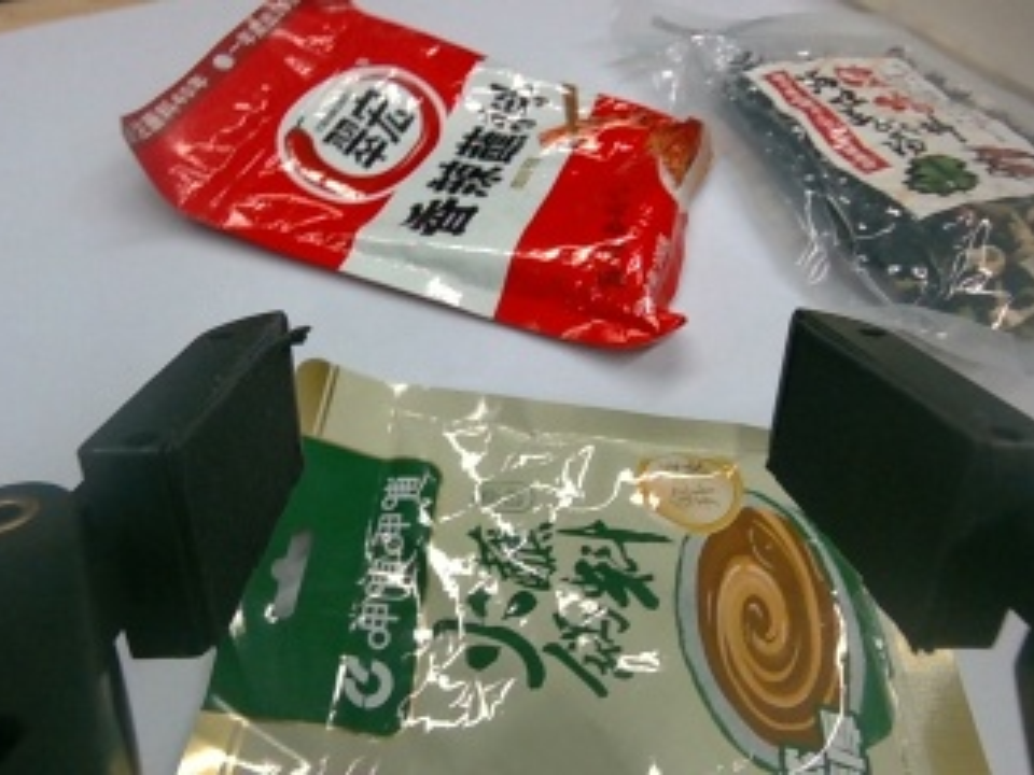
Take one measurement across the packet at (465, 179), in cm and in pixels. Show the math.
Physical size ~ 20.9 cm
Endpoints: (180, 83), (679, 252)
Size in the image = sqrt((679 - 180)**2 + (252 - 83)**2) = 527 px
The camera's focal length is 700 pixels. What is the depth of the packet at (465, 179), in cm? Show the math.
Depth = focal length * physical size / size in the image = 700 * 20.9 / 527 = 27.8 cm
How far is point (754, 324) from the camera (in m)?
0.257
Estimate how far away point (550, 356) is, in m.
0.239
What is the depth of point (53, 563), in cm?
6.4
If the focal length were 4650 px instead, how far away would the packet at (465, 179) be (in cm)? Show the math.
Depth = focal length * physical size / size in the image = 4650 * 20.9 / 527 = 184.4 cm
